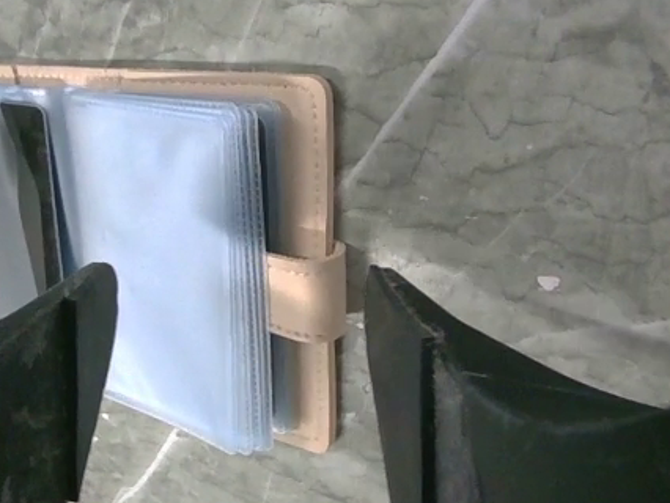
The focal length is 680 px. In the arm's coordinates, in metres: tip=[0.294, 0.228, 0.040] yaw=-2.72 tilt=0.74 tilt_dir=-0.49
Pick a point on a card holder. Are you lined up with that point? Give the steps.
Card holder: at (305, 271)
Where the gripper would land if lowered straight down: (288, 247)
Offset right in the image ≈ 0.006 m
Offset up in the image ≈ -0.004 m
Image right, in the arm's axes = (cos(yaw), sin(yaw)) = (cos(-2.72), sin(-2.72)) = (-0.912, -0.409)
Image up, in the arm's axes = (-sin(yaw), cos(yaw)) = (0.409, -0.912)
Move = offset right * image right + offset up * image up = 0.006 * (-0.912, -0.409) + (-0.004) * (0.409, -0.912) = (-0.007, 0.001) m
New position = tip + move = (0.294, 0.228) + (-0.007, 0.001) = (0.287, 0.229) m
Length of the move = sqrt((-0.007)^2 + 0.001^2) = 0.007 m
Lined up (within 0.02 m)? 0.007 < 0.02, so yes
